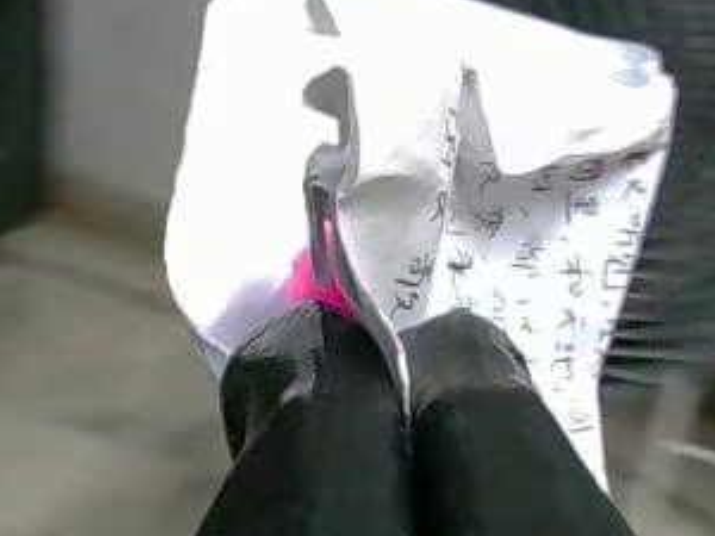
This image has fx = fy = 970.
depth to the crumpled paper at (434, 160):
11.5 cm
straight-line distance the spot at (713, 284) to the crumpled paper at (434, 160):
38.0 cm
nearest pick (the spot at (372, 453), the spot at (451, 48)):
the spot at (372, 453)
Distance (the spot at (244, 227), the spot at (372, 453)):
4.9 cm
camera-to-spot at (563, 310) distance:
13.9 cm
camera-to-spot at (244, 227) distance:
11.0 cm
